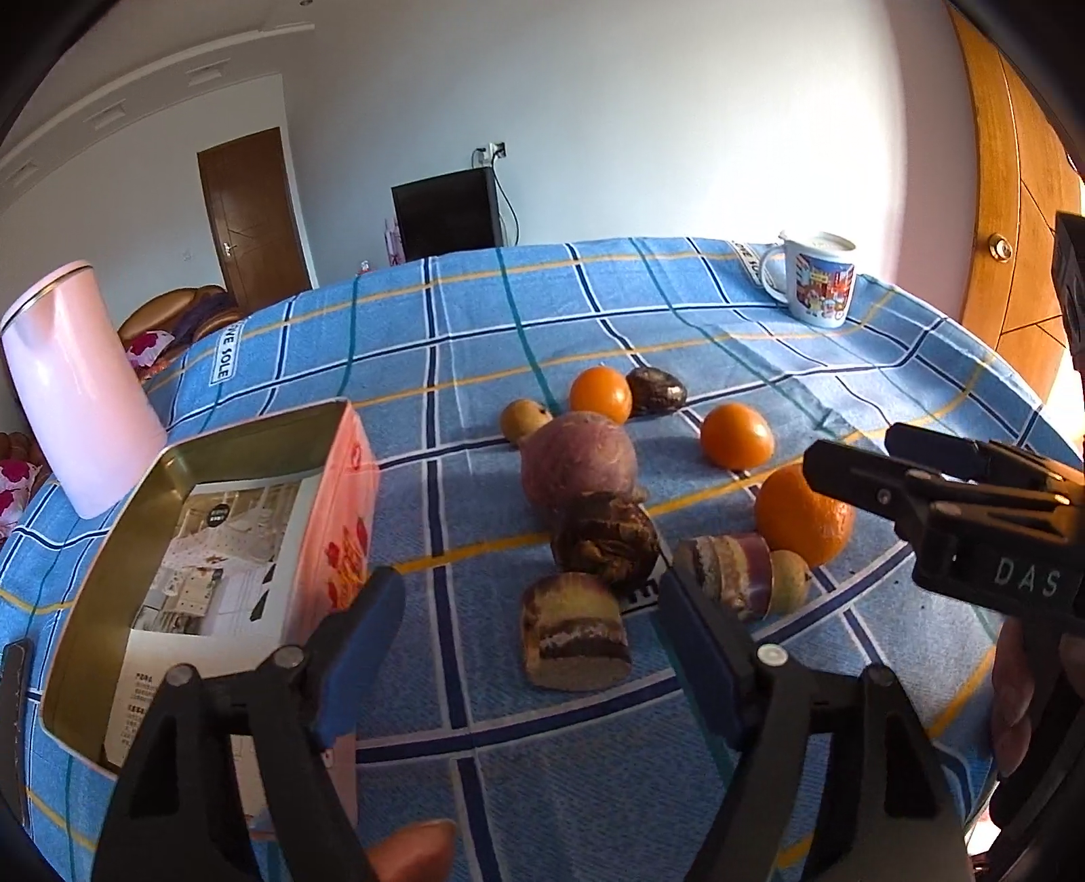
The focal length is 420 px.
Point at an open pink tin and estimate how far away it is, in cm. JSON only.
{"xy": [340, 503], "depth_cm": 16.0}
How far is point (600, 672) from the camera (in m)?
0.112
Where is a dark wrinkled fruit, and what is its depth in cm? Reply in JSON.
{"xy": [605, 540], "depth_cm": 13.3}
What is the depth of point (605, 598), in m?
0.121
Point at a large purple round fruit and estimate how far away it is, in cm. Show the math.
Location: (578, 460)
Opposite edges: (522, 485), (631, 441)
Apparent span = sqrt((631 - 522)^2 + (485 - 441)^2) = 118 px
Real span: about 4.6 cm
Depth = focal length * real span / apparent span = 420 * 4.6 / 118 = 16.4 cm
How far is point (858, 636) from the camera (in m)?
0.116
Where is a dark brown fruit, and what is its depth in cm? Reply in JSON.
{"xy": [655, 389], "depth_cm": 23.0}
